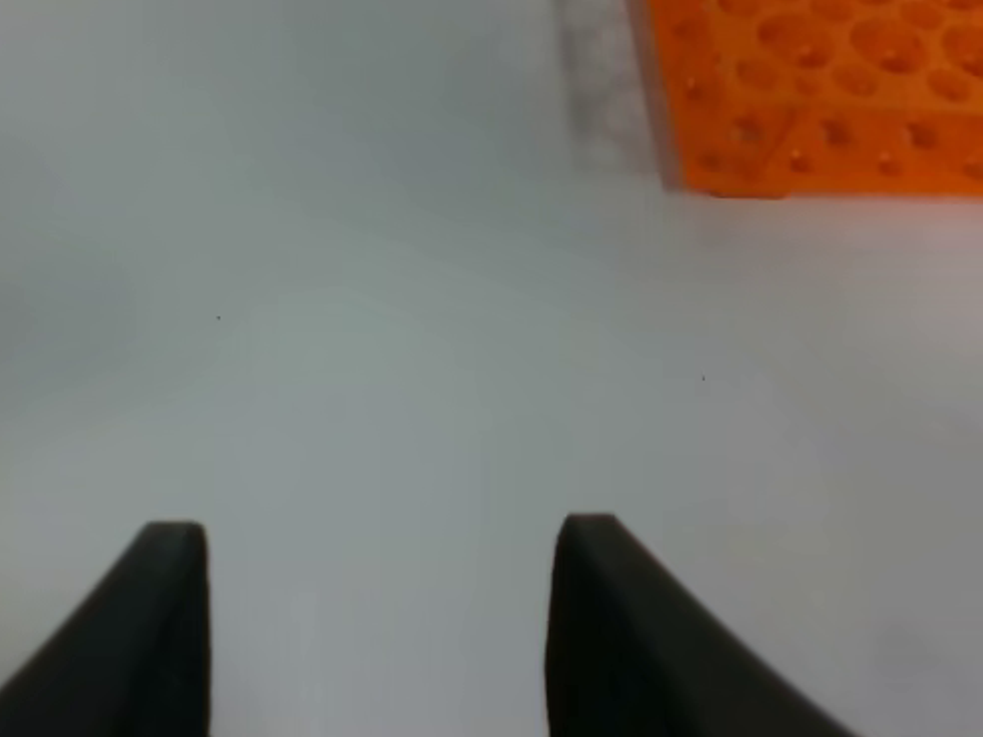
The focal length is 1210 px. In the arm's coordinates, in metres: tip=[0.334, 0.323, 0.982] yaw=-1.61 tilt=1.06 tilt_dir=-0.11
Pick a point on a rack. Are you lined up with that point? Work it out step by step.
Rack: pixel (825, 39)
Going straight down, the gripper lands: below the picture
Gap right in the picture: about 0.210 m
Gap up in the picture: about 0.320 m
Picture right, in the arm's axes = (cos(yaw), sin(yaw)) = (cos(-1.61), sin(-1.61)) = (-0.039, -0.999)
Picture up, in the arm's axes = (-sin(yaw), cos(yaw)) = (0.999, -0.039)
Move = gap right * picture right + gap up * picture up = 0.210 * (-0.039, -0.999) + 0.320 * (0.999, -0.039) = (0.311, -0.222) m
Target = tip + move = (0.334, 0.323) + (0.311, -0.222) = (0.645, 0.101) m
Distance to move = sqrt(0.311^2 + (-0.222)^2) = 0.382 m
Lined up (within 0.02 m)? 0.382 >= 0.02, so no
